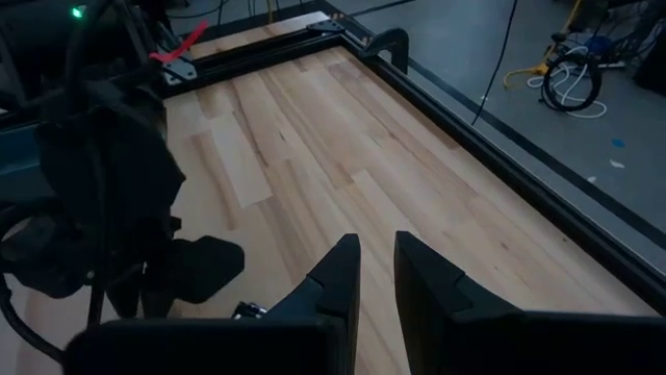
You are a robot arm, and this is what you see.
- Which one is closer up, the spot at <45, 233> or the spot at <293, 314>?
- the spot at <293, 314>
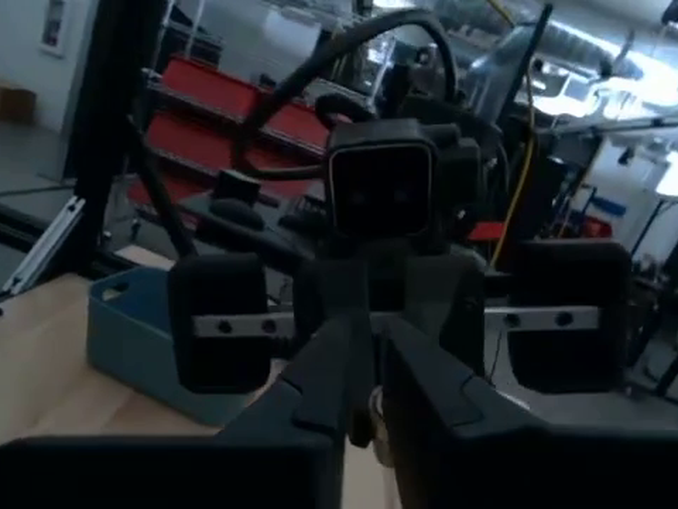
- Which one is closer up, the spot at <581, 246> or the spot at <65, 378>?
- the spot at <581, 246>
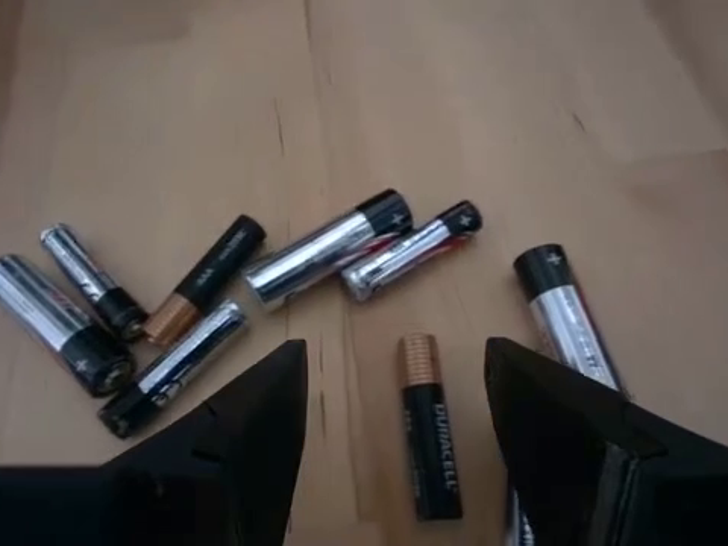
- Which one is closer up, the spot at <546, 416> or the spot at <698, 357>?
- the spot at <546, 416>
